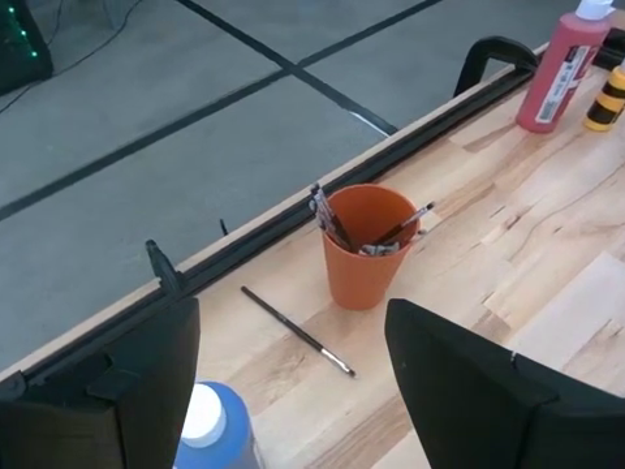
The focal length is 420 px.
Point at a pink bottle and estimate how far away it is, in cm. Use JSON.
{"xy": [582, 28], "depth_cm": 45.4}
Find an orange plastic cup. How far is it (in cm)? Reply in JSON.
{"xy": [371, 207], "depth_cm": 38.3}
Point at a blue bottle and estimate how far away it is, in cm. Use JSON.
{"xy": [218, 447], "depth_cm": 22.1}
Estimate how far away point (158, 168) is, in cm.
189.3
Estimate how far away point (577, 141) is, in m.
0.542
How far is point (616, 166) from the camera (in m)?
0.509
